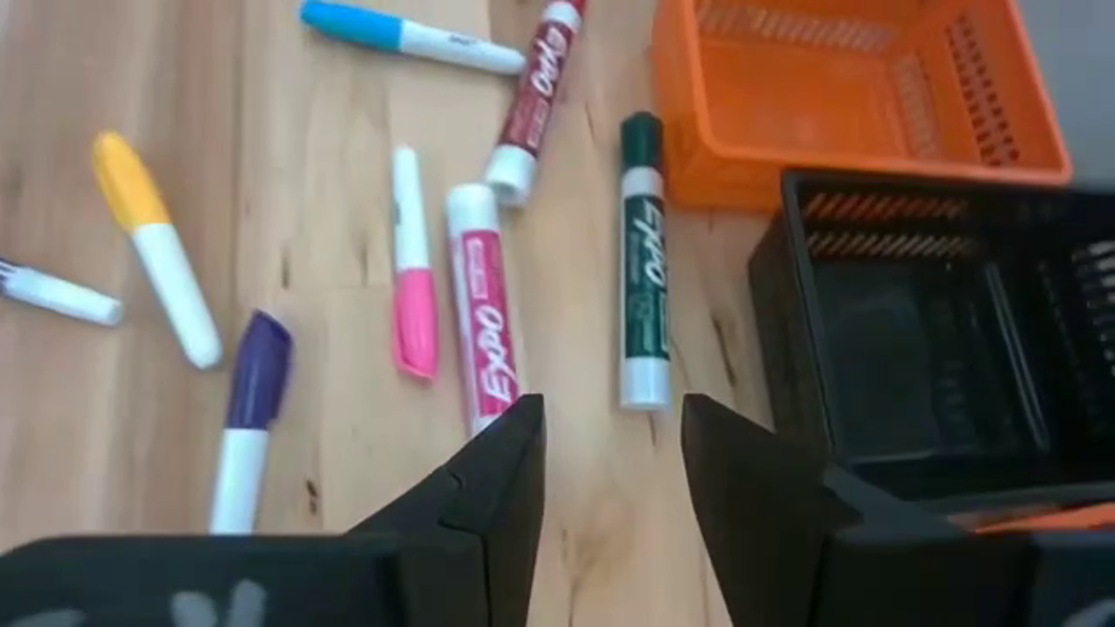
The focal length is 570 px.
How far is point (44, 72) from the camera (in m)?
0.199
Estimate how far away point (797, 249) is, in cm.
17.9
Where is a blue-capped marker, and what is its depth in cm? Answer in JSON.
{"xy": [412, 37], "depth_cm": 22.3}
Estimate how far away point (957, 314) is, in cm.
24.8
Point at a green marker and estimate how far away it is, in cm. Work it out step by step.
Position in the image: (645, 307)
Endpoints: (621, 261), (664, 261)
Size in the image = 664 - 621 = 43 px
Real size ~ 1.6 cm
Distance from the camera = focal length * real size / size in the image = 570 * 1.6 / 43 = 21.2 cm
